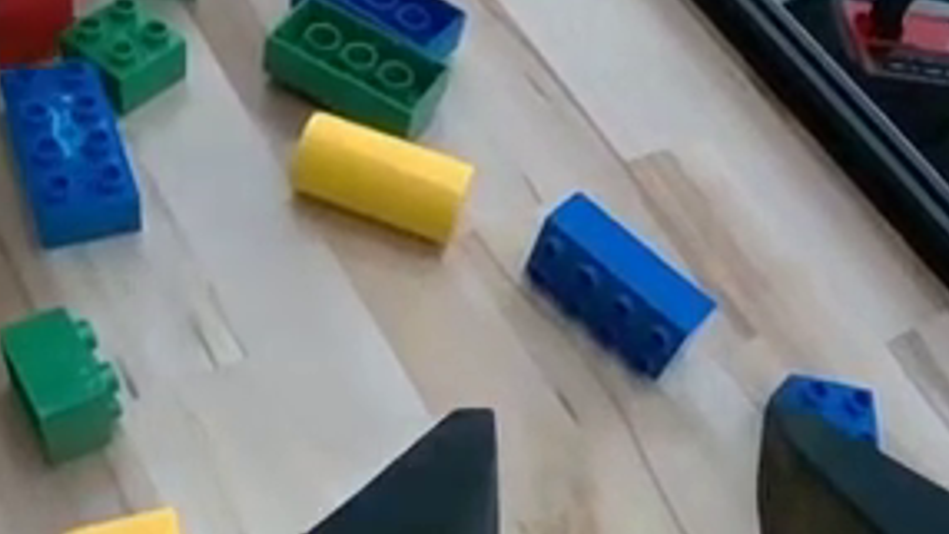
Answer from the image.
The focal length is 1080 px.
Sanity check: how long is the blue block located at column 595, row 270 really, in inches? 2.5 inches
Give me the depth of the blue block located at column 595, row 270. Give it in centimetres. 37.2 centimetres
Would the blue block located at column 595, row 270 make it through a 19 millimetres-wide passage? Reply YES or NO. NO
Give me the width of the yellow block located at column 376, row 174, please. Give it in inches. 1.1 inches
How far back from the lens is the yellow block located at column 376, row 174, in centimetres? 37.8 centimetres
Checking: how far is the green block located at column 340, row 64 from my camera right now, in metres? 0.415 metres
